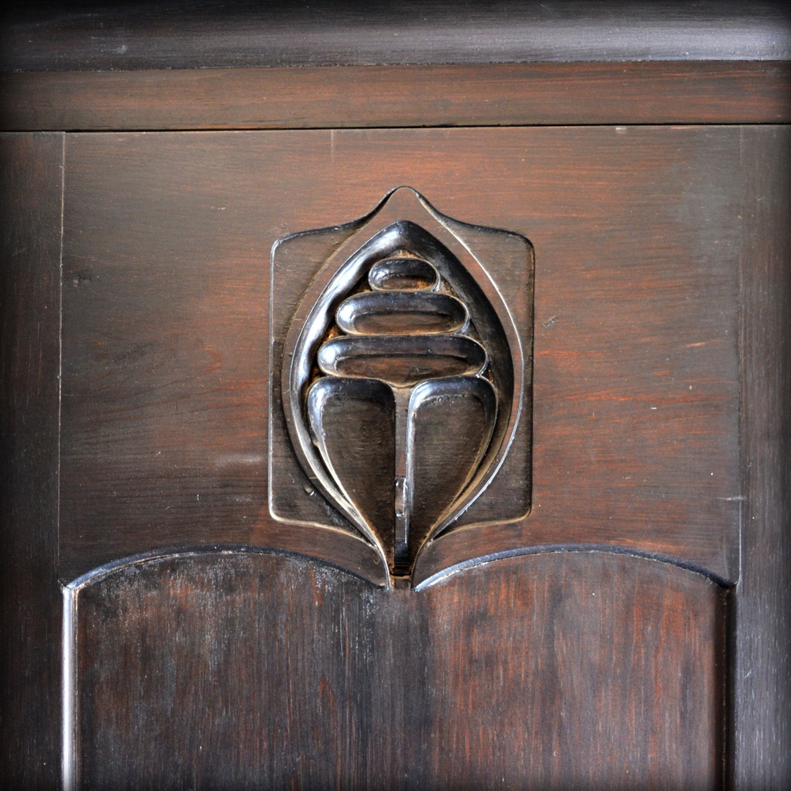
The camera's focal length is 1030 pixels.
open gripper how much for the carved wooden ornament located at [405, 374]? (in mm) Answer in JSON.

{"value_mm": 115}

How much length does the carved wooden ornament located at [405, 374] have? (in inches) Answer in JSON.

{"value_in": 6.9}

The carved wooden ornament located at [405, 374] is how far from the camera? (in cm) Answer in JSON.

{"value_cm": 46.5}

